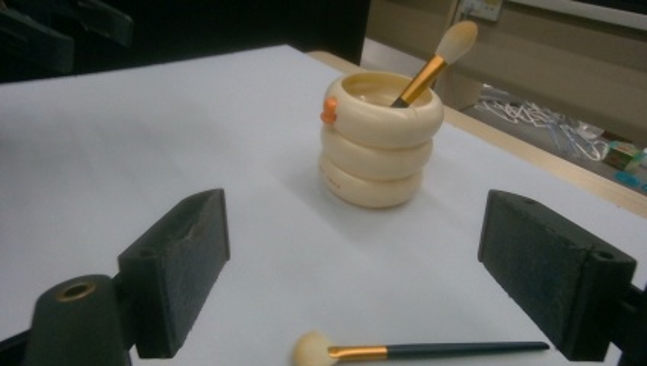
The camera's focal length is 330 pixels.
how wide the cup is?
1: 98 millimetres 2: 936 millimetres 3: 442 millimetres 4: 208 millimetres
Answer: 1: 98 millimetres
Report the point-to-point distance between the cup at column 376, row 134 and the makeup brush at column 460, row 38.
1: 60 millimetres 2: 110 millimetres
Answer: 2: 110 millimetres
